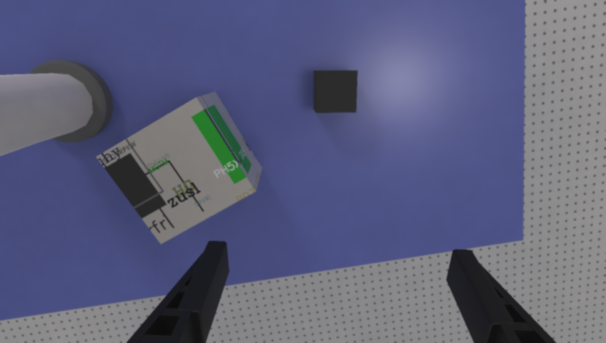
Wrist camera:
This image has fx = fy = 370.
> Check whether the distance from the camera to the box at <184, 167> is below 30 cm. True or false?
False
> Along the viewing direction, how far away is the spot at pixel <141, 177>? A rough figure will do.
Around 36 cm
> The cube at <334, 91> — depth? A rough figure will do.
Around 39 cm
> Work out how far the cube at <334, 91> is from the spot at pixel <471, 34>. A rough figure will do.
Around 18 cm
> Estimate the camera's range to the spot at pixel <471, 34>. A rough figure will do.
Around 43 cm
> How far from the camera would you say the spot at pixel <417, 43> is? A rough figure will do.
Around 43 cm
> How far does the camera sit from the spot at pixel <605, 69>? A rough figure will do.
Around 131 cm
